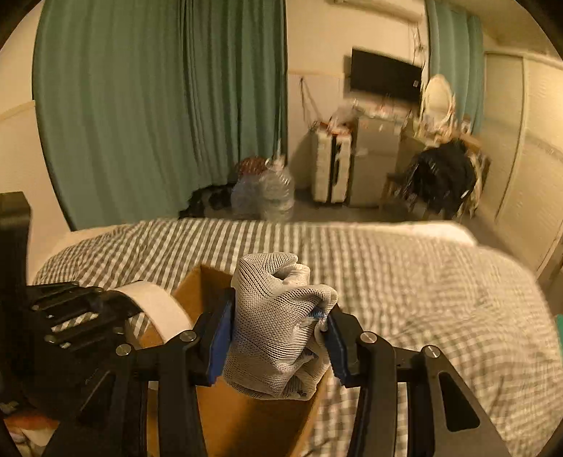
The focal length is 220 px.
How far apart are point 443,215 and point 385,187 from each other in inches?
19.60

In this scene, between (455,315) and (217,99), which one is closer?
(455,315)

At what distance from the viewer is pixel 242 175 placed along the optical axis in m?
1.99

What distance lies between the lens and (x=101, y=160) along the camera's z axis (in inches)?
30.78

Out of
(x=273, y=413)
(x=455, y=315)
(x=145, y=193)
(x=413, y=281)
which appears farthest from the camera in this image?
(x=145, y=193)

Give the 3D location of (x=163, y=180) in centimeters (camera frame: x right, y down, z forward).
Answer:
(-83.5, -34.9, 141.6)

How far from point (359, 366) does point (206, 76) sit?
7.302 ft

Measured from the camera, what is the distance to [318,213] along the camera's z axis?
1780 millimetres

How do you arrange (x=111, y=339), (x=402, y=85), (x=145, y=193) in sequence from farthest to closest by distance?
(x=402, y=85), (x=145, y=193), (x=111, y=339)

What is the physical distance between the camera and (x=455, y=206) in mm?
947

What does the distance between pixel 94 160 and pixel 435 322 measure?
1.28m

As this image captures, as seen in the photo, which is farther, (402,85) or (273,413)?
(402,85)

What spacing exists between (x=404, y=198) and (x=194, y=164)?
1.81 metres

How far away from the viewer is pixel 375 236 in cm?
41.1

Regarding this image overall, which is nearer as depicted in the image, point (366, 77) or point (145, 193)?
point (145, 193)

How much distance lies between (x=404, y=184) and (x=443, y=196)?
0.24m

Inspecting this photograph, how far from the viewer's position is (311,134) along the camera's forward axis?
1.79 meters

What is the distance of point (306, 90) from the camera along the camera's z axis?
1683mm

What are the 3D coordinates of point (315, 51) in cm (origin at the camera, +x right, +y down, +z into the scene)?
(29.8, -154.2, 147.8)

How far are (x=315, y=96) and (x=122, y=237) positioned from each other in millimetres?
1886

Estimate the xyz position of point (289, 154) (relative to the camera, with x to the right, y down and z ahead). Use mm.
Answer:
(76, -692, 2021)

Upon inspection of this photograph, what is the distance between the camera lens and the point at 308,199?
195.5cm

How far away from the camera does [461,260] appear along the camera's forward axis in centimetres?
37.2
